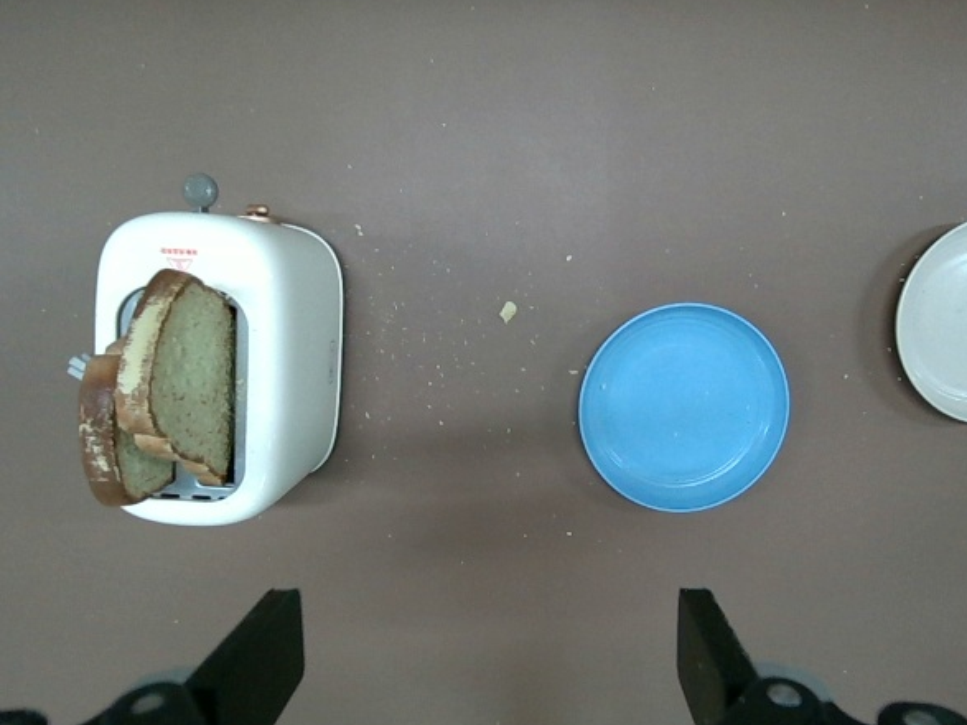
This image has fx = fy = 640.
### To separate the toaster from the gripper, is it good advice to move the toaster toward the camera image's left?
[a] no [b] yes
b

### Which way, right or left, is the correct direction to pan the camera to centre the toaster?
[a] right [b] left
b

